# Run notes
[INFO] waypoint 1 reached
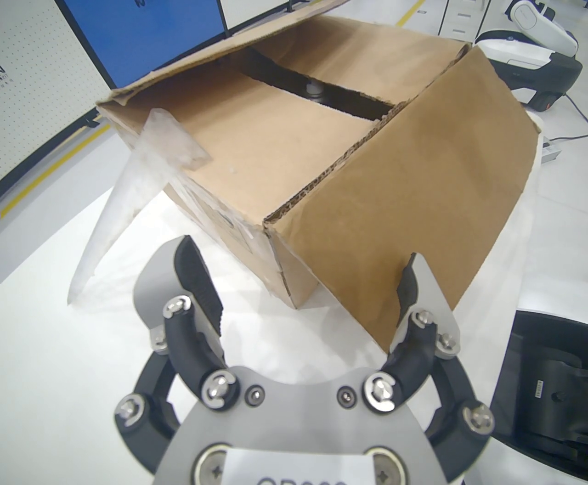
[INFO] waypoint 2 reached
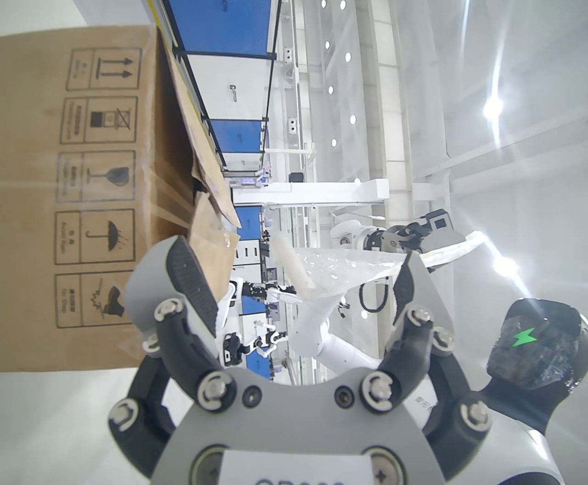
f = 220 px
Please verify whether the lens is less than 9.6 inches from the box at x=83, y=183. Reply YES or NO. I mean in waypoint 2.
YES

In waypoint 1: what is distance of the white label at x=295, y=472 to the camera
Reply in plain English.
1.8 inches from the camera.

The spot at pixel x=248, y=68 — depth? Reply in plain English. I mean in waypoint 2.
104.5 inches or so.

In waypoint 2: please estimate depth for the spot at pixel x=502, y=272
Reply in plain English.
Estimated at 147.6 inches.

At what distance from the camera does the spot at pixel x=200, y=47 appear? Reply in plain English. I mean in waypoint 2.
91.6 inches, roughly.

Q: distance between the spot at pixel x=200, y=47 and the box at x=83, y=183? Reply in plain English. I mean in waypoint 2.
Roughly 127.0 inches in a straight line.

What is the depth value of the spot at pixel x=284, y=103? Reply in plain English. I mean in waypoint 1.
Roughly 7.0 inches.

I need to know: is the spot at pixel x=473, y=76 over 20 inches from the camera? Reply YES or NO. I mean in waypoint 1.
NO

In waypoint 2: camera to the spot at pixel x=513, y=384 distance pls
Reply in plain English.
It's about 15.3 inches away.

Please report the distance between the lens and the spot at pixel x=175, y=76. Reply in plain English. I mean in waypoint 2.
The spot at pixel x=175, y=76 sits about 5.7 inches away.

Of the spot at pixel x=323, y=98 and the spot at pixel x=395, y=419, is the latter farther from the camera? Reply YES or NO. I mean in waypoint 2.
NO

